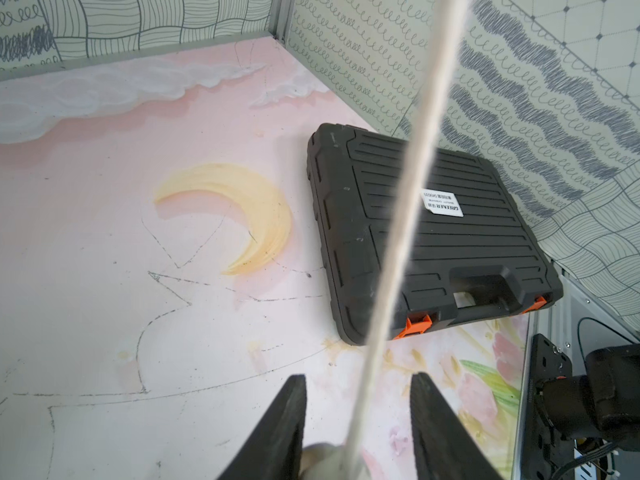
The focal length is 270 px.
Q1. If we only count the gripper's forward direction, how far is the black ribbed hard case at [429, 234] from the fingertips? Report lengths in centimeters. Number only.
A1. 25

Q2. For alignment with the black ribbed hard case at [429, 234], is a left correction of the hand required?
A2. no

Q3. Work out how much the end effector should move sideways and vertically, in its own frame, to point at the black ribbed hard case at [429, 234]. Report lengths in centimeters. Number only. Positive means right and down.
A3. 9, 7

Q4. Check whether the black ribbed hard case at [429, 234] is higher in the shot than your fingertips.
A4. yes

